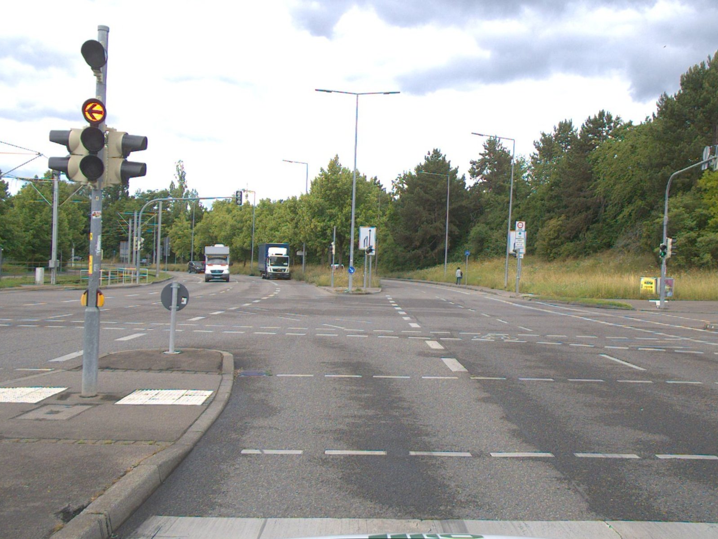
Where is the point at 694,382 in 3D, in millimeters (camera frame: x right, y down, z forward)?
(4693, 1502, 9964)

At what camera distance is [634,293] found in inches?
1502

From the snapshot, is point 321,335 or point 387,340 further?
point 321,335

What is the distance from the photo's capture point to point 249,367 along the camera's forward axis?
1093 cm

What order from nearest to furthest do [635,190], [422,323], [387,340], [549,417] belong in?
[549,417]
[387,340]
[422,323]
[635,190]

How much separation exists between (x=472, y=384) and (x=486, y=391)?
537 mm

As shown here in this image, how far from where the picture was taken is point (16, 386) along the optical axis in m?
8.74

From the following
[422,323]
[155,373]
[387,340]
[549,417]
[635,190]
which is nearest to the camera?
[549,417]

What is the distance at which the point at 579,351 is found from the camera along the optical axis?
13.7 metres

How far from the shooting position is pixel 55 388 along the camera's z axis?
28.3 ft

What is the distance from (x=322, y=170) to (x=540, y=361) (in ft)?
171

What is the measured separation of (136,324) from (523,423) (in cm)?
1332

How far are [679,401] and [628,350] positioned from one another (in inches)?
222

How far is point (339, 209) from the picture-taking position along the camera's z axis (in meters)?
61.9

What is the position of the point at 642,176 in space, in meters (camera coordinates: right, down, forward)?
(22.62, -7.04, 56.97)

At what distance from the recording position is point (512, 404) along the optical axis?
8.03m

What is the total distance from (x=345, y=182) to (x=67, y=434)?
5604 centimetres

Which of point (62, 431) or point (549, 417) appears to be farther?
point (549, 417)

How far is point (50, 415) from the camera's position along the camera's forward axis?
7.25 metres

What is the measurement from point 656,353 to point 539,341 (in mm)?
2704

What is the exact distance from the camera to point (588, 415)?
301 inches

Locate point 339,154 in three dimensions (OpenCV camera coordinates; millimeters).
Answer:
(-1735, -9558, 63388)

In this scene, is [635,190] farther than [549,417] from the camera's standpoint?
Yes
